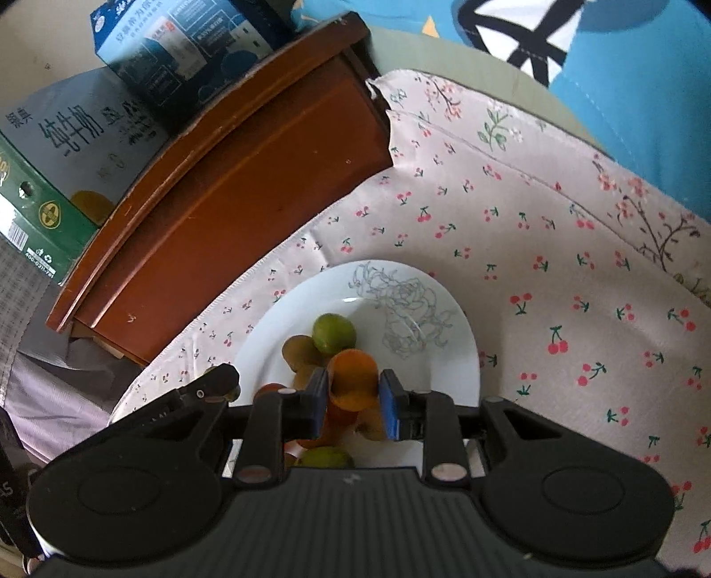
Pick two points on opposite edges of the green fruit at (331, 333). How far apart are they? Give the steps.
True size ≈ 3.0 cm
Edge pixels: (313, 341), (353, 325)
Size in pixels = √((353 - 313)² + (341 - 325)²) = 43 px
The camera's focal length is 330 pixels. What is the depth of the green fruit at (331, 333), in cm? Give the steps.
Distance from the camera = focal length × true size / size in pixels = 330 × 3.0 / 43 = 23.0 cm
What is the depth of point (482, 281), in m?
0.21
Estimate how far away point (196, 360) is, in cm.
34.1
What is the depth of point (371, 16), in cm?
19.1
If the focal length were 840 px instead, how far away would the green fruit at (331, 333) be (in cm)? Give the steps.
Distance from the camera = focal length × true size / size in pixels = 840 × 3.0 / 43 = 58.6 cm
